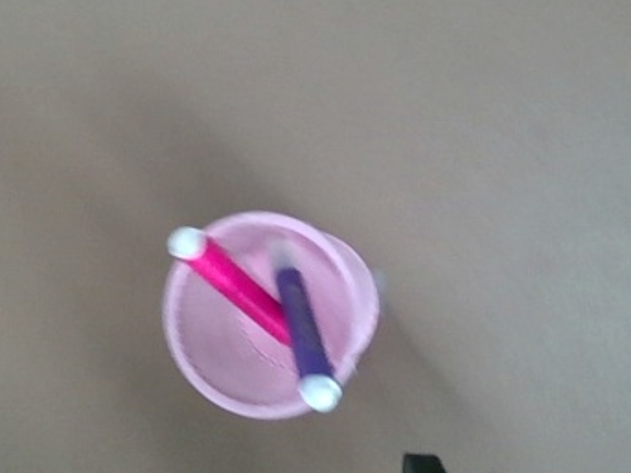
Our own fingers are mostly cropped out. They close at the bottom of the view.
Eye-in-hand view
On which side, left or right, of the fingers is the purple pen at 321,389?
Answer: I'm going with right.
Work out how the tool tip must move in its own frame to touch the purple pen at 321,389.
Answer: Move the gripper 4.2 cm right, 2.6 cm down and 11.5 cm forward.
